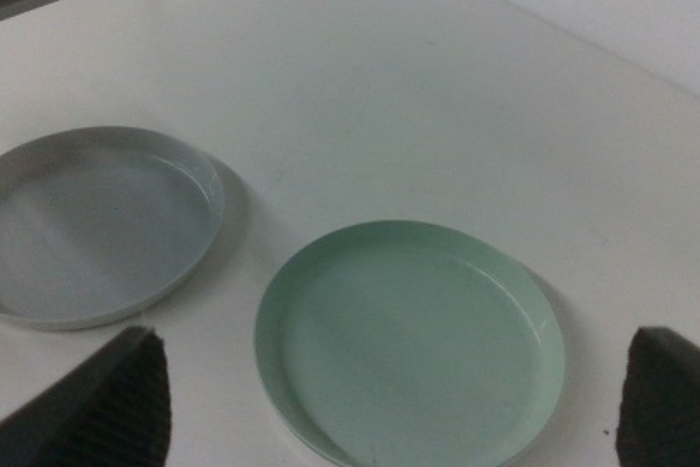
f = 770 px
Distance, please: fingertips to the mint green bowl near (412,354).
35.1 centimetres
